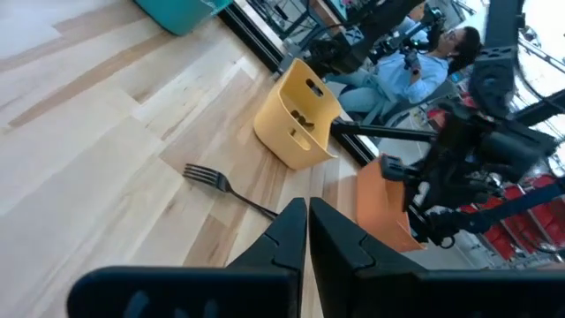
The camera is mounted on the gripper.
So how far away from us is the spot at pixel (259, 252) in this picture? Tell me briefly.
The estimated depth of the spot at pixel (259, 252) from the camera is 6.4 centimeters.

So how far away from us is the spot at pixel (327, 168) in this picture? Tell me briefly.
The estimated depth of the spot at pixel (327, 168) from the camera is 59.3 centimeters.

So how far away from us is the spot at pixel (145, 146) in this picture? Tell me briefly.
The estimated depth of the spot at pixel (145, 146) from the camera is 30.9 centimeters.

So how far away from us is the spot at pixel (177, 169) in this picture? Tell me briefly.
The estimated depth of the spot at pixel (177, 169) from the camera is 32.6 centimeters.

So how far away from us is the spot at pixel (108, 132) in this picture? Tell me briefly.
The estimated depth of the spot at pixel (108, 132) from the camera is 28.6 centimeters.

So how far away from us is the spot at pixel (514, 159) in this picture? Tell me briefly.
The estimated depth of the spot at pixel (514, 159) from the camera is 37.8 centimeters.

